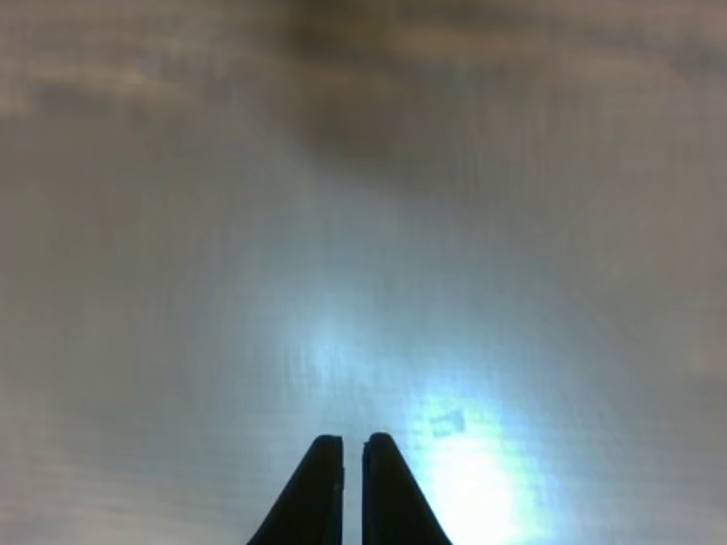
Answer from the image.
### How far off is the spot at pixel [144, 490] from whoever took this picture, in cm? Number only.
22.9

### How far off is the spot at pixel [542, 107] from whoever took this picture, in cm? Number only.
18.6

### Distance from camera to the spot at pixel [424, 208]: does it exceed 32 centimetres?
no

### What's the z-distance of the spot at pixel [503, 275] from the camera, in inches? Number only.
7.9

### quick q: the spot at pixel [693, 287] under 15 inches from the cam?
yes

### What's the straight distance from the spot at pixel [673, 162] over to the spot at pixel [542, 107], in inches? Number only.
2.0

